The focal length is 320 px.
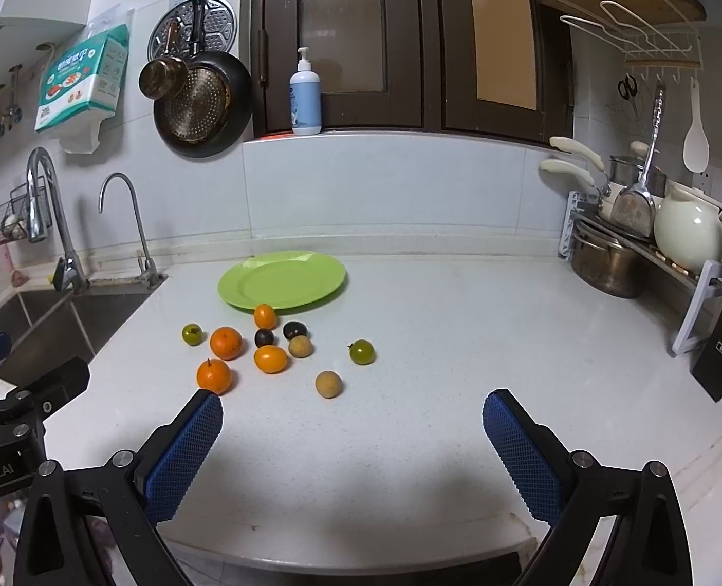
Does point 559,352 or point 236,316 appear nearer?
point 559,352

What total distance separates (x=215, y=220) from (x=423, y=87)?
0.521 metres

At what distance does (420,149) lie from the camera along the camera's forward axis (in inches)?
21.92

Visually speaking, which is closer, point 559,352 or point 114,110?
point 559,352

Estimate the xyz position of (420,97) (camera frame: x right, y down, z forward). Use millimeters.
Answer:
(125, -406, 562)

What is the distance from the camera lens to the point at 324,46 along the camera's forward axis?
1.693 ft

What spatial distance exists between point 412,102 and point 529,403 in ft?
1.928

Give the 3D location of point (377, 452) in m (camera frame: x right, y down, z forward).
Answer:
(0.015, 0.138, 0.250)

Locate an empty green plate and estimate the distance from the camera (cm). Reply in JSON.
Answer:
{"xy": [282, 279], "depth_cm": 53.9}

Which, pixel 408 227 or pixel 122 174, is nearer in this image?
pixel 122 174

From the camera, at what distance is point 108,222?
1.922 feet

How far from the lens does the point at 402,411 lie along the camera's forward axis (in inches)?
11.51

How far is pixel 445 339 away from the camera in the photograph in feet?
1.295

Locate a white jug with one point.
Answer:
[688, 237]

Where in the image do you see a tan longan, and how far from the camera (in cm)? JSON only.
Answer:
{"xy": [328, 384], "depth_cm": 30.0}

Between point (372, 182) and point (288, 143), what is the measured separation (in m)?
0.180

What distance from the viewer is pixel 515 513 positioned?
0.600 feet

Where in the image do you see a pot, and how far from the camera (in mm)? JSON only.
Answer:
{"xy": [606, 267], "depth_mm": 481}

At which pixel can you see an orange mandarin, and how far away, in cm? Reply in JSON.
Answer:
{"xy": [214, 376], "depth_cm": 29.2}

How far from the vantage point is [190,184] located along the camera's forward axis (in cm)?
56.7

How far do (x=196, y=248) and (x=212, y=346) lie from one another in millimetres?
371

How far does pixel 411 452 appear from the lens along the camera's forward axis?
0.248 m
